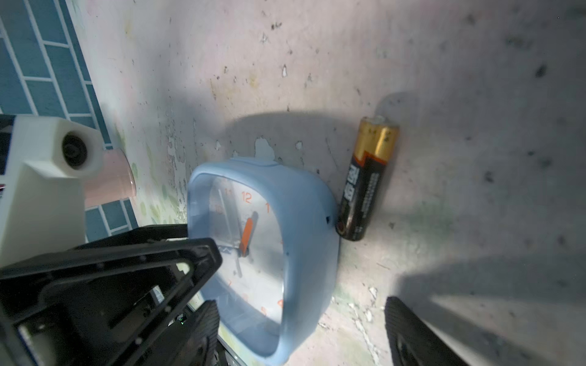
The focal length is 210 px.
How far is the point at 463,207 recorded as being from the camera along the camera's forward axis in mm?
73

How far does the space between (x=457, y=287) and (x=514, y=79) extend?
6.9 cm

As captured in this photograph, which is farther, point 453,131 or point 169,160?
point 169,160

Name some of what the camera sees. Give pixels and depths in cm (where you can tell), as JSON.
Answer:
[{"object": "light-blue alarm", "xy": [294, 221]}, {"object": "battery", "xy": [368, 180], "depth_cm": 8.2}]

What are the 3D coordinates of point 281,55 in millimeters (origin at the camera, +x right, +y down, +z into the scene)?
(-8, -64, 106)

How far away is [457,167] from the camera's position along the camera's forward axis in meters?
0.072

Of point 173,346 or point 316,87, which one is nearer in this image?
point 173,346

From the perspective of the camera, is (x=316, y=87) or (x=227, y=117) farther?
(x=227, y=117)

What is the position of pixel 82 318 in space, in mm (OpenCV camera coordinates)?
(-102, 57, 98)

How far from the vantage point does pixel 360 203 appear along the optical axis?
0.086 m

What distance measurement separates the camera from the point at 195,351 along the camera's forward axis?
83 millimetres

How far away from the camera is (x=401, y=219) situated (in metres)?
0.088

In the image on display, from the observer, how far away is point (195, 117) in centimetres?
17.8

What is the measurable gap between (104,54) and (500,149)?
44.7 cm

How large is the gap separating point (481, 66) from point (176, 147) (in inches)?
9.57

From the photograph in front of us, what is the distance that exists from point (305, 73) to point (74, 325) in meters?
0.155

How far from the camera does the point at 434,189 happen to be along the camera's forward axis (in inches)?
3.05

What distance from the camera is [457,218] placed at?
75mm
